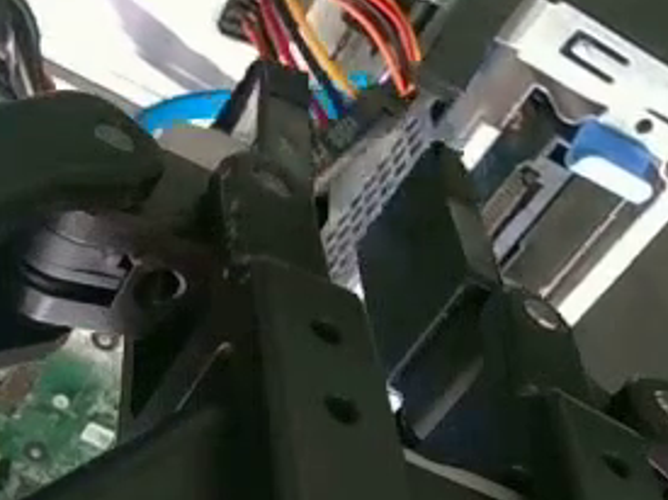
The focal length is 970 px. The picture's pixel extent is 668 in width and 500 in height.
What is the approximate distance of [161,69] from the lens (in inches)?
13.62

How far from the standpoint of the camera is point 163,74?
0.347m

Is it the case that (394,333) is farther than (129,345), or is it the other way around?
(394,333)

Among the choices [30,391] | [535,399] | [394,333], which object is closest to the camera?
[535,399]

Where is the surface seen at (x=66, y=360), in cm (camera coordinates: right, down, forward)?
(-11.1, 4.6, 39.7)

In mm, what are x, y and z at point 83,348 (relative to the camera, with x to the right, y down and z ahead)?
(-103, 40, 394)

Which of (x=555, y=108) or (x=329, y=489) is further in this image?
(x=555, y=108)

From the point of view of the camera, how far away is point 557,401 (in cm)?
10.1

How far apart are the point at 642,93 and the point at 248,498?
123 mm

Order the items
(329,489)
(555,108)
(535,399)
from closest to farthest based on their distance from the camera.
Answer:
(329,489) → (535,399) → (555,108)

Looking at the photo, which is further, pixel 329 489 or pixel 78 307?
pixel 78 307

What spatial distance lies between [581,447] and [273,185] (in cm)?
5.0

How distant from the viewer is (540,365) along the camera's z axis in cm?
11.5

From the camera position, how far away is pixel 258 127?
0.459 ft

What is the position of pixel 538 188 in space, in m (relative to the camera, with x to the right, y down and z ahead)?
(0.042, -0.013, 0.200)

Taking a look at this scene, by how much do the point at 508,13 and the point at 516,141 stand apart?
4.3 centimetres

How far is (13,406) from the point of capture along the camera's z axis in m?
0.409

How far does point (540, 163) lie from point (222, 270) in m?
0.108

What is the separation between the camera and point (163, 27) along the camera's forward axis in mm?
338

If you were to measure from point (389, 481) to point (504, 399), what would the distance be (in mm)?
36

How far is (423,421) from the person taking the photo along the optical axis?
0.409ft

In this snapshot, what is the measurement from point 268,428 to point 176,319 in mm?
39

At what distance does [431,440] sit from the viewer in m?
0.122
